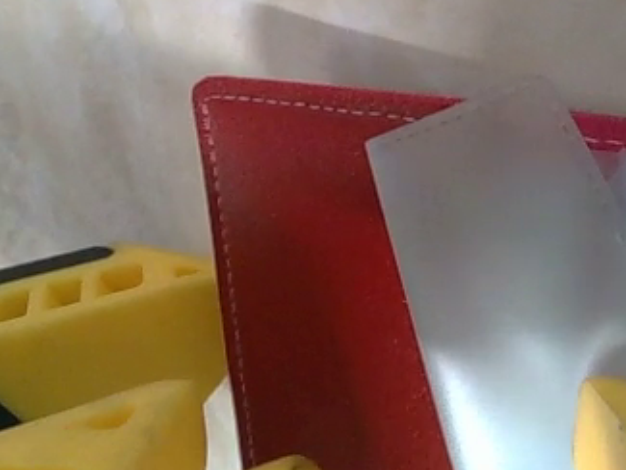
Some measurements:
Prompt: How much distance separates the camera from the wallet? Round it. Use a full sentence.
Response: The distance from the camera to the wallet is 13 centimetres.

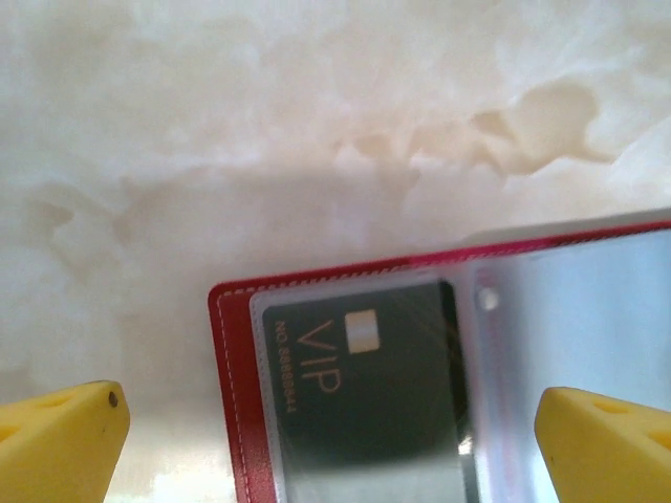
Prompt: How much distance separates the camera from the dark VIP card? Round it. Use a full sentence.
Response: The distance from the camera to the dark VIP card is 12 centimetres.

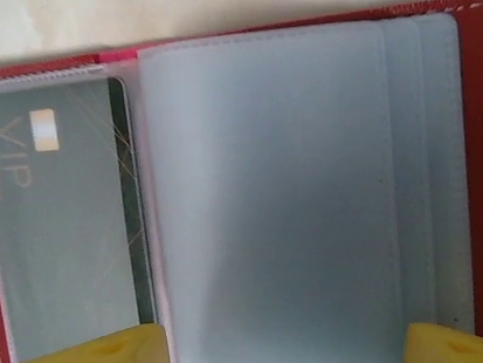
Prompt: How much distance separates the camera from the wallet? Round it. Use a full sentence.
Response: The distance from the camera to the wallet is 9 centimetres.

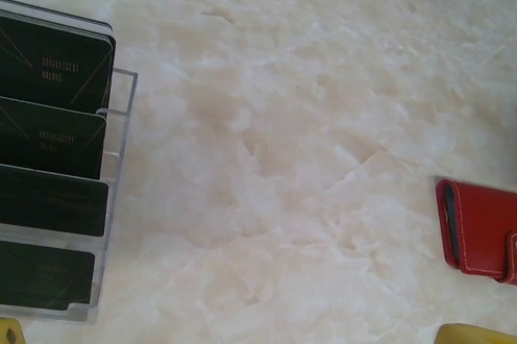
Prompt: How much distance separates the camera from the red card holder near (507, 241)? Round it. Use a full sentence.
Response: The distance from the camera to the red card holder is 32 centimetres.

